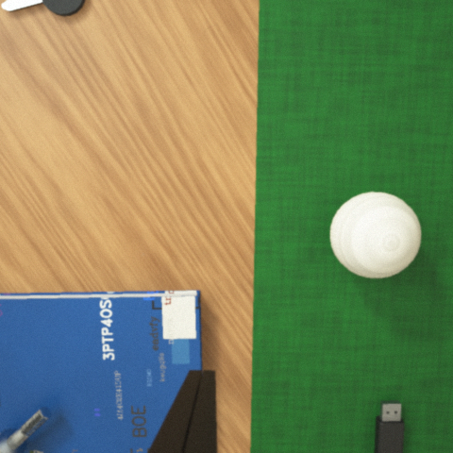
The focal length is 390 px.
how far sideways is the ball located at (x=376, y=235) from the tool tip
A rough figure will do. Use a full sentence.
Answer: The arm's lateral step to align the jaws with the ball located at (x=376, y=235) is 79 mm to the right.
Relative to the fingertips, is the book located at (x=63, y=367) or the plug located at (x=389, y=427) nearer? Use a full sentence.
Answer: Weighing the book located at (x=63, y=367) against the plug located at (x=389, y=427), the one closer to the hand is the book.
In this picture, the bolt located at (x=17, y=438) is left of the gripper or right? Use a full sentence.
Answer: To center on the bolt located at (x=17, y=438), the arm must translate left.
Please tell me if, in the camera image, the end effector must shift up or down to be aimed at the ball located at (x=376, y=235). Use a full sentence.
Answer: In the wrist camera frame, the gripper points at the ball located at (x=376, y=235) by going up.
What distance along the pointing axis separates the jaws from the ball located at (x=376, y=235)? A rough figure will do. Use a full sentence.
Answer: The fingertips would come level with the ball located at (x=376, y=235) after a forward move of 74 mm.
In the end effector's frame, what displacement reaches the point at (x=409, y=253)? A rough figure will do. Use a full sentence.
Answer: Relative to the jaws and in their own frame, the point at (x=409, y=253) is 97 mm to the right, 27 mm up and 77 mm forward.
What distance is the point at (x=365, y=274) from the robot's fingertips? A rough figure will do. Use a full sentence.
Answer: Measured from the fingertips, the point at (x=365, y=274) is 116 mm away.
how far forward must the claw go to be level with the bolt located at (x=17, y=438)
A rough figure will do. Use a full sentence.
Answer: The remaining forward travel before the fingers are even with the bolt located at (x=17, y=438) is 91 mm.
